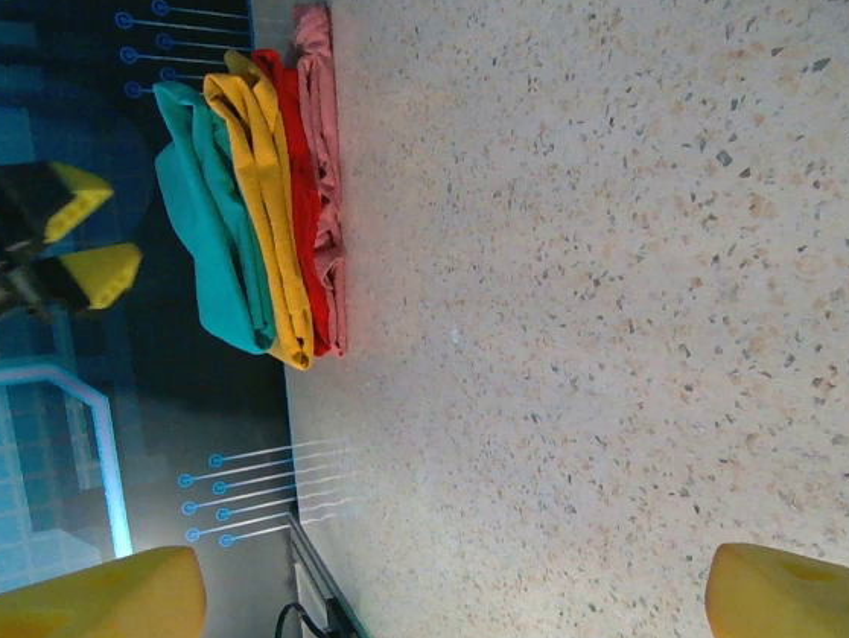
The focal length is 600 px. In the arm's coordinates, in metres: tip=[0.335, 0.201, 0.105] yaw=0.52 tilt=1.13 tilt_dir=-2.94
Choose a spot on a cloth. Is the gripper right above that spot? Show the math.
Cloth: pixel (193, 166)
Where the gripper would land: (829, 469)
Error right in the picture ≈ -0.387 m
Error up in the picture ≈ 0.111 m
Picture right, in the arm's axes = (cos(yaw), sin(yaw)) = (cos(0.52), sin(0.52)) = (0.868, 0.497)
Picture up, in the arm's axes = (-sin(yaw), cos(yaw)) = (-0.497, 0.868)
Move = error right × picture right + error up × picture up = -0.387 × (0.868, 0.497) + 0.111 × (-0.497, 0.868) = (-0.391, -0.096) m
Goal = tip + move = (0.335, 0.201) + (-0.391, -0.096) = (-0.056, 0.105) m
Length of the move = √((-0.391)² + (-0.096)²) = 0.403 m
Lined up (within 0.02 m)? 0.403 ≥ 0.02, so no
